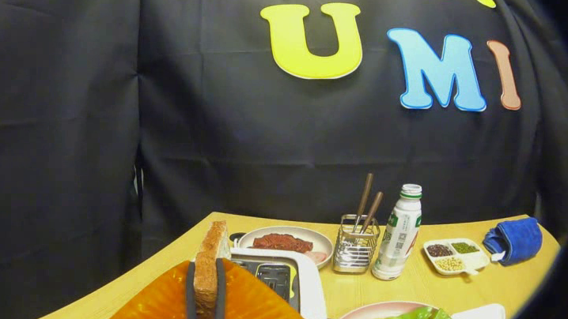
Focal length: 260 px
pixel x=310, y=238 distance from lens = 61 centimeters
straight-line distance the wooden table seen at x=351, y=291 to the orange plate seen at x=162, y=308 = 41 centimeters
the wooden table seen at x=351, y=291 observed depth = 39 centimeters
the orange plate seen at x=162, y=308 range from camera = 8 centimeters
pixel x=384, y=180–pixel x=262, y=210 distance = 39 centimeters
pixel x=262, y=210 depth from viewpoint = 76 centimeters
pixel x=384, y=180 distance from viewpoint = 73 centimeters
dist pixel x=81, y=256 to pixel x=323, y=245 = 67 centimeters
